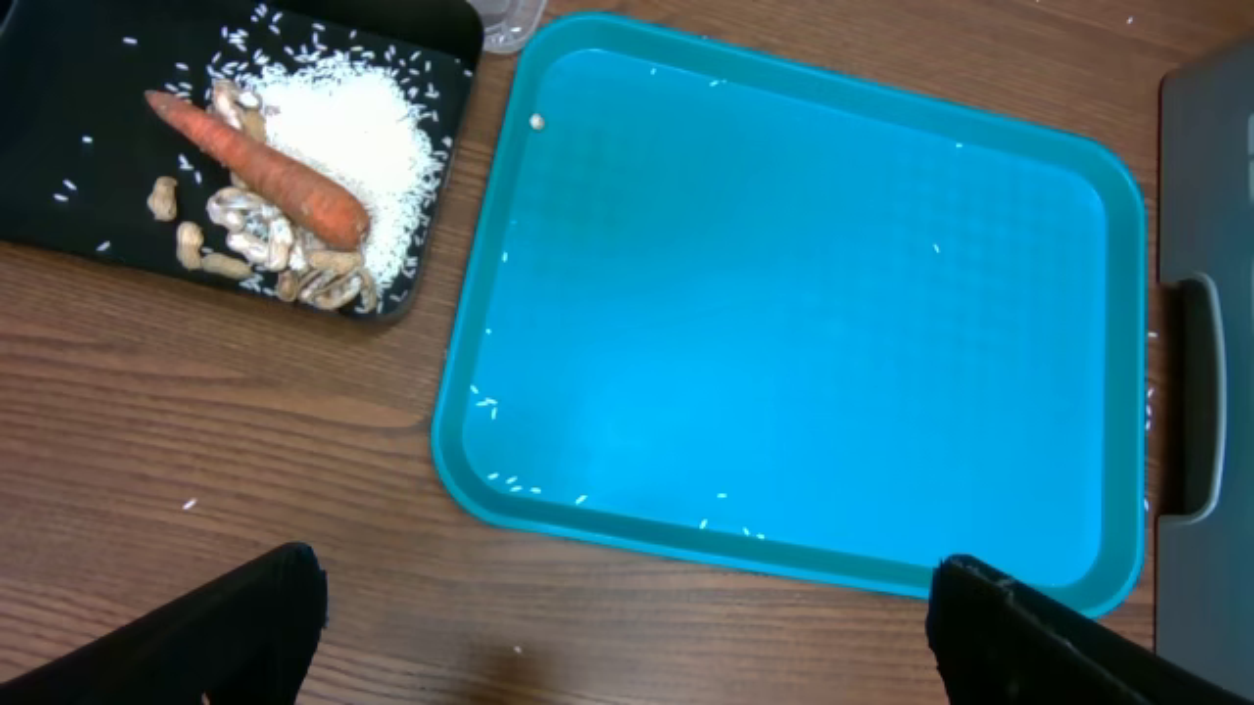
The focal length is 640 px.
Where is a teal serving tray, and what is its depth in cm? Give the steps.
Pixel: (804, 294)
Opposite edges: (470, 255), (1143, 378)
Apparent size = √((1143 - 470)² + (378 - 255)²) = 684 px
Physical size ≈ 41.6 cm
Depth = focal length · physical size / apparent size = 640 · 41.6 / 684 = 38.9 cm
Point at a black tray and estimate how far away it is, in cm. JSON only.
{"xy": [79, 187], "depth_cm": 33.3}
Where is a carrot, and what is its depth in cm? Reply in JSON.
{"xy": [265, 167], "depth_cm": 31.8}
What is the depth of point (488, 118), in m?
0.38
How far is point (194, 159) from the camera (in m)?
0.34
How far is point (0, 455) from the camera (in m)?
0.31
